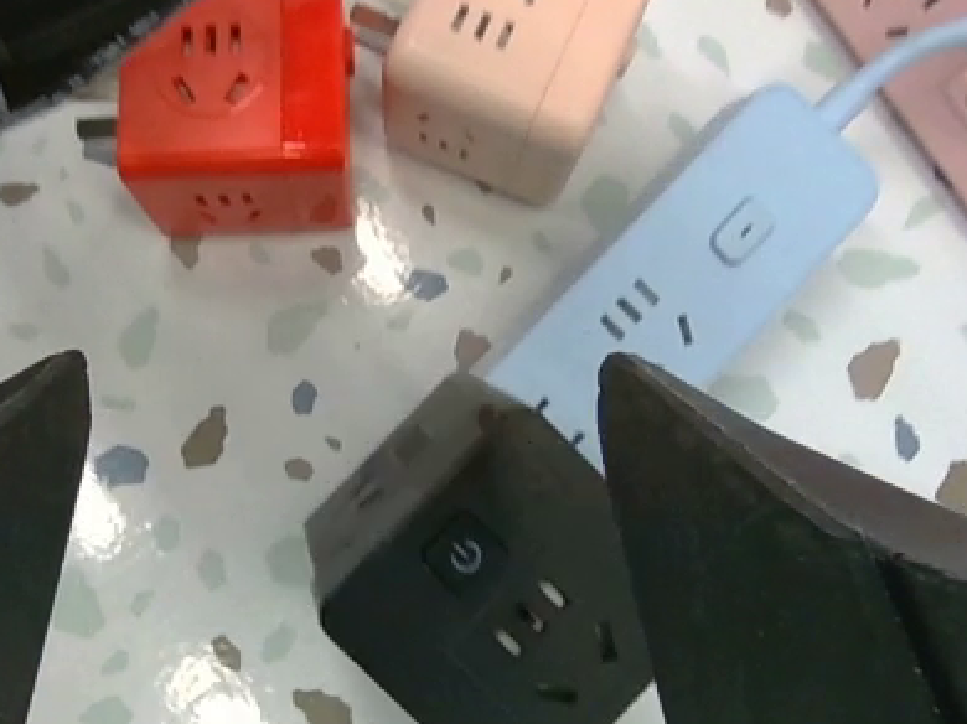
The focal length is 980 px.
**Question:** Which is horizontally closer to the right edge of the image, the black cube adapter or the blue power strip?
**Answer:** the blue power strip

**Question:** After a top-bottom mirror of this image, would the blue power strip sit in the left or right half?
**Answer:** right

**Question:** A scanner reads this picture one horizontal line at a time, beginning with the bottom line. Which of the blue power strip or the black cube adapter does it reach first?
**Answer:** the black cube adapter

